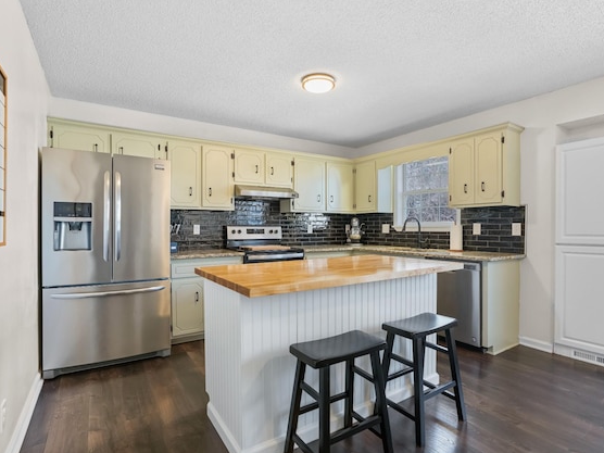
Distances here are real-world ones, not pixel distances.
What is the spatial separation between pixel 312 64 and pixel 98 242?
219 centimetres

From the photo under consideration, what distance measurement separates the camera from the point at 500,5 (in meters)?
1.96

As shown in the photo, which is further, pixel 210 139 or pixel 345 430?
pixel 210 139

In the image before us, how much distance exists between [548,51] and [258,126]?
9.64 ft

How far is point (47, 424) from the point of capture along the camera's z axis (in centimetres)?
206

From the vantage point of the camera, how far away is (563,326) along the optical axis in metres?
3.05

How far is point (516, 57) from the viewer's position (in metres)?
2.54

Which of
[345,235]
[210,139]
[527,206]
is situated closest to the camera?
[527,206]

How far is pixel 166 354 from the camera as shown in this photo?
313 centimetres

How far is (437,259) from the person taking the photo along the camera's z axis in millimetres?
3421

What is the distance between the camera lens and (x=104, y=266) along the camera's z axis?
9.42ft

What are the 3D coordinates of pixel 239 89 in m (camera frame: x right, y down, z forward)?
(-0.56, -1.23, 3.17)

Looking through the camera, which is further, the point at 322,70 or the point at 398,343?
the point at 322,70

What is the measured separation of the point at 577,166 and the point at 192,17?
3.18 meters

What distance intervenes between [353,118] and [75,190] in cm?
282

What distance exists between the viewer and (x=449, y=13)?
80.5 inches

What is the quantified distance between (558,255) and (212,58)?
3332mm

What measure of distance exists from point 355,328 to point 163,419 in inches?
49.5

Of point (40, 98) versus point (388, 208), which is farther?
point (388, 208)

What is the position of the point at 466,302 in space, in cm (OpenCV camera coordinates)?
(153, 71, 324)

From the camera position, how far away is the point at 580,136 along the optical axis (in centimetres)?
320

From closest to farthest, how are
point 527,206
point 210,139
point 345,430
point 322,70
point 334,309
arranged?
point 345,430
point 334,309
point 322,70
point 527,206
point 210,139

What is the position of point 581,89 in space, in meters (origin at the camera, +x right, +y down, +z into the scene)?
(2.40, -1.17, 2.99)
